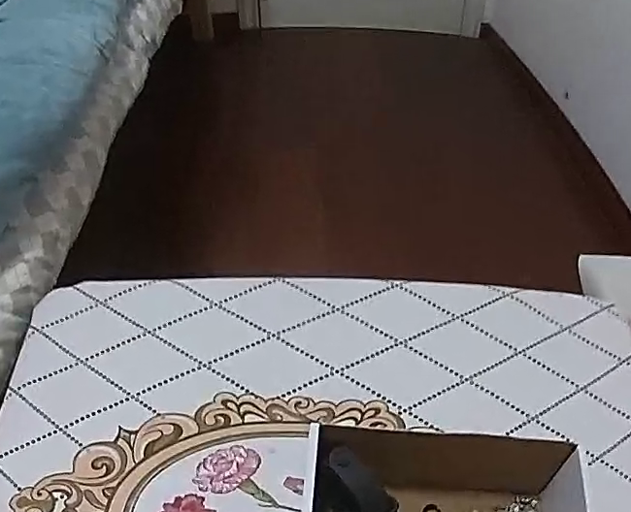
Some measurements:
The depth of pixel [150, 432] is 0.414 m.
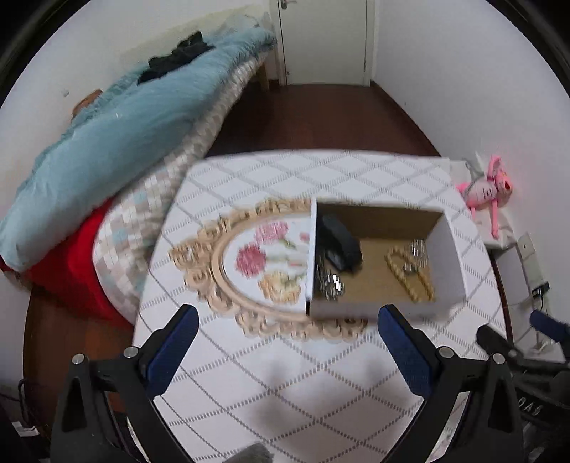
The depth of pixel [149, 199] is 0.367 m.
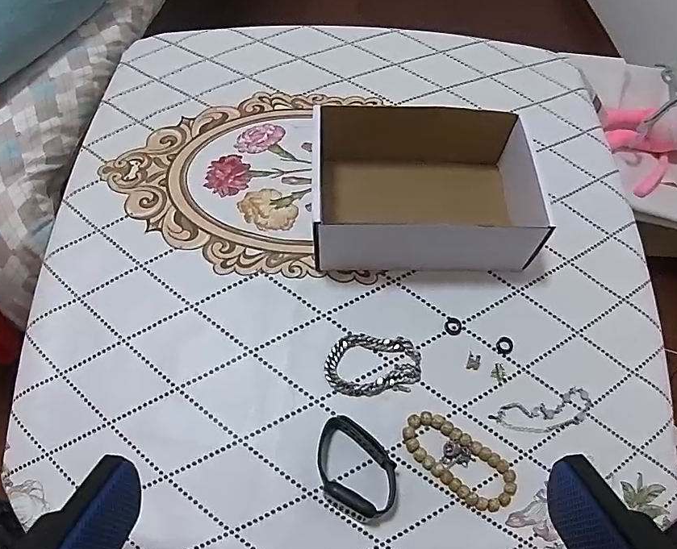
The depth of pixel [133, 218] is 0.416 m.
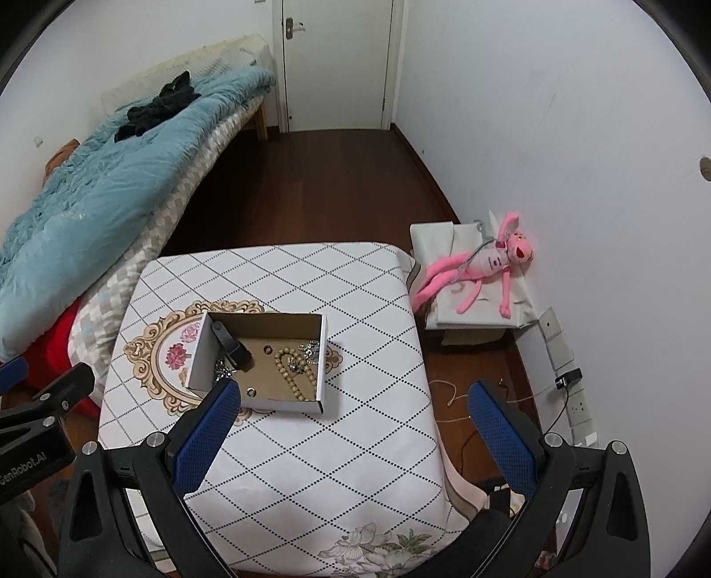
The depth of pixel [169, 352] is 0.392 m.
